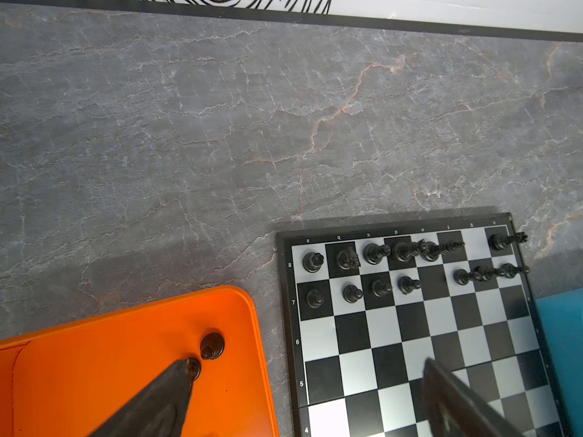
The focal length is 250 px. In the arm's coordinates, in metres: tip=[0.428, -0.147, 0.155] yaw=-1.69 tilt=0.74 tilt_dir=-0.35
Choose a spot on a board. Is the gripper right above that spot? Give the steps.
Board: pixel (360, 348)
Spot straight below the gripper: (272, 328)
Error right in the image ~ 0.079 m
Error up in the image ~ -0.017 m
Image right, in the arm's axes = (cos(yaw), sin(yaw)) = (cos(-1.69), sin(-1.69)) = (-0.119, -0.993)
Image up, in the arm's axes = (-sin(yaw), cos(yaw)) = (0.993, -0.119)
Move = error right * image right + error up * image up = 0.079 * (-0.119, -0.993) + (-0.017) * (0.993, -0.119) = (-0.026, -0.076) m
Target = tip + move = (0.428, -0.147) + (-0.026, -0.076) = (0.402, -0.223) m
Length of the move = sqrt((-0.026)**2 + (-0.076)**2) = 0.080 m
Lined up (within 0.02 m)? 0.080 >= 0.02, so no
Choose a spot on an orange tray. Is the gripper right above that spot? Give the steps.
Orange tray: pixel (39, 387)
Spot straight below the gripper: (272, 328)
Error right in the image ~ -0.176 m
Error up in the image ~ -0.034 m
Image right, in the arm's axes = (cos(yaw), sin(yaw)) = (cos(-1.69), sin(-1.69)) = (-0.119, -0.993)
Image up, in the arm's axes = (-sin(yaw), cos(yaw)) = (0.993, -0.119)
Move = error right * image right + error up * image up = -0.176 * (-0.119, -0.993) + (-0.034) * (0.993, -0.119) = (-0.013, 0.179) m
Target = tip + move = (0.428, -0.147) + (-0.013, 0.179) = (0.415, 0.032) m
Length of the move = sqrt((-0.013)**2 + 0.179**2) = 0.179 m
Lined up (within 0.02 m)? 0.179 >= 0.02, so no
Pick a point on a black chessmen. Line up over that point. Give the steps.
Black chessmen: pixel (500, 240)
Spot straight below the gripper: (272, 328)
Error right in the image ~ 0.249 m
Error up in the image ~ 0.081 m
Image right, in the arm's axes = (cos(yaw), sin(yaw)) = (cos(-1.69), sin(-1.69)) = (-0.119, -0.993)
Image up, in the arm's axes = (-sin(yaw), cos(yaw)) = (0.993, -0.119)
Move = error right * image right + error up * image up = 0.249 * (-0.119, -0.993) + 0.081 * (0.993, -0.119) = (0.051, -0.257) m
Target = tip + move = (0.428, -0.147) + (0.051, -0.257) = (0.479, -0.404) m
Length of the move = sqrt(0.051**2 + (-0.257)**2) = 0.262 m
Lined up to begin with (within 0.02 m)? 0.262 >= 0.02, so no
